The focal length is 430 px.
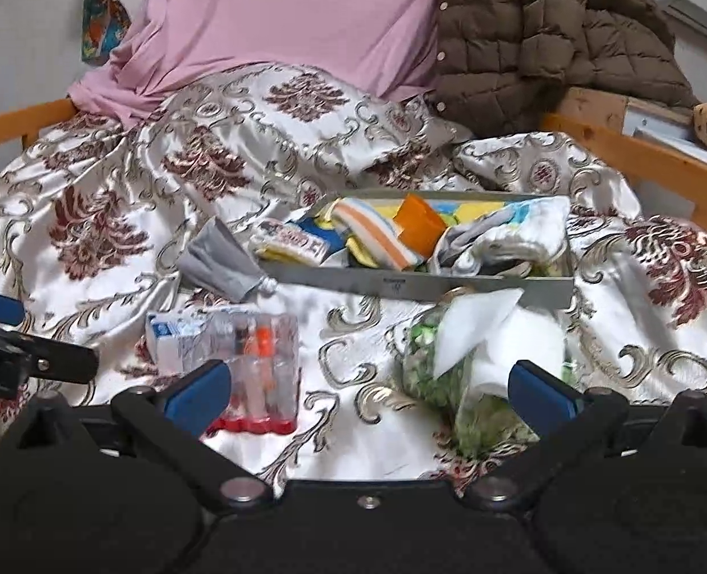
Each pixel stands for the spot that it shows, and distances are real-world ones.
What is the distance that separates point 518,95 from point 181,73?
0.849 meters

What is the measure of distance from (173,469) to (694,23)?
2021 millimetres

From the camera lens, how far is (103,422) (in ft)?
0.261

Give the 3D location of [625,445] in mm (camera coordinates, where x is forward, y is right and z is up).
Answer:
(76, 60, -35)

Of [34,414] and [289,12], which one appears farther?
[289,12]

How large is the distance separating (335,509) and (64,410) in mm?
65

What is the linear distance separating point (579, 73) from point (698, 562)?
95.5cm

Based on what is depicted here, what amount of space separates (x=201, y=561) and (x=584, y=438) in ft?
0.224

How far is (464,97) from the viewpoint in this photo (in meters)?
0.910

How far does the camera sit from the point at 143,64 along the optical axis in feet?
2.920

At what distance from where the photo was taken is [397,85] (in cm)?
116.9

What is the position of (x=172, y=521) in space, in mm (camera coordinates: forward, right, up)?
(48, -25, -32)

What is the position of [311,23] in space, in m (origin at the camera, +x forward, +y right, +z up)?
(1.059, -0.132, 0.753)

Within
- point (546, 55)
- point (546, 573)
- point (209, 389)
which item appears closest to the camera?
point (546, 573)

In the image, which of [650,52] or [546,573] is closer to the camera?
[546,573]

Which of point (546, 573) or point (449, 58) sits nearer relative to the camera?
point (546, 573)

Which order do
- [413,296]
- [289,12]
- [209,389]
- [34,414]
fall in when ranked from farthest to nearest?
[289,12] → [413,296] → [209,389] → [34,414]

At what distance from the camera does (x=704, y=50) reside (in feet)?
3.631

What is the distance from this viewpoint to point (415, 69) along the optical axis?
1.154 meters

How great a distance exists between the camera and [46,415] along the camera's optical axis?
0.075 meters

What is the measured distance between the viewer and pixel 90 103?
0.873 meters

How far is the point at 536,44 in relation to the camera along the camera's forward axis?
72.4cm
